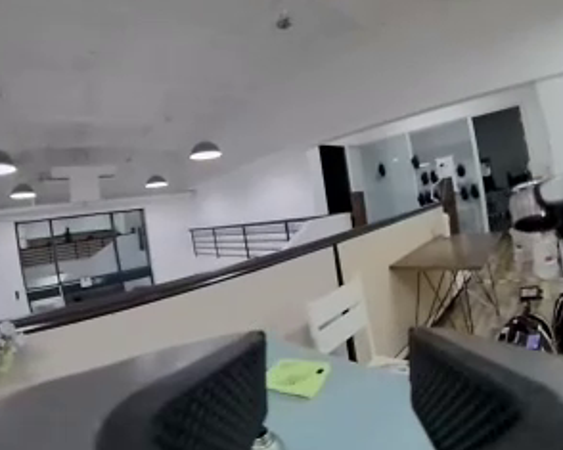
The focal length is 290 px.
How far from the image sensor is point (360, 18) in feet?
9.817

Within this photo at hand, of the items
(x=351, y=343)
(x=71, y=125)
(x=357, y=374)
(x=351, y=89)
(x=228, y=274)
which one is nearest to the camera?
(x=357, y=374)

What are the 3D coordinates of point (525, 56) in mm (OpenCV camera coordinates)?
(2502, -1730, 2037)

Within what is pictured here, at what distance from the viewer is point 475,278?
2.847m

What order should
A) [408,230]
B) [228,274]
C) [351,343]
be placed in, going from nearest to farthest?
[228,274] → [351,343] → [408,230]

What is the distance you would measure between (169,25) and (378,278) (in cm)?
364.7

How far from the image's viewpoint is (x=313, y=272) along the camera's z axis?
1.376 metres

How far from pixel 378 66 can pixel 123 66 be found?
142.05 inches

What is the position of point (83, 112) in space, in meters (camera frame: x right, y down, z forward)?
(-3.659, -1.939, 4.584)

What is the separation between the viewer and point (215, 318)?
3.404ft

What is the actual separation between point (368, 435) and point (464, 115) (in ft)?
16.634

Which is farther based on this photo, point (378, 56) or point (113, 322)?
point (378, 56)

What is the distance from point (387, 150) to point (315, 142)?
158.5 cm

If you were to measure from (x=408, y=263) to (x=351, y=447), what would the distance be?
151.8cm

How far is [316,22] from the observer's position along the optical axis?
10.642 feet

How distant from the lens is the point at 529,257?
2.770 m

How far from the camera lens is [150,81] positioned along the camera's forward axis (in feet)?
13.592

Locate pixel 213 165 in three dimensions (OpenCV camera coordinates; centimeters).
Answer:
(-154.2, -131.1, 637.8)

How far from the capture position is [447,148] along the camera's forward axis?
4.415 metres

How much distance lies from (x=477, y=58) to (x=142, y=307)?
3667 millimetres

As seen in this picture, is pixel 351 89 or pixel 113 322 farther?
pixel 351 89

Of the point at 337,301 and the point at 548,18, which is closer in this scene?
the point at 337,301

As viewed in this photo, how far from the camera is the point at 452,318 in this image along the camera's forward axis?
7.365 ft
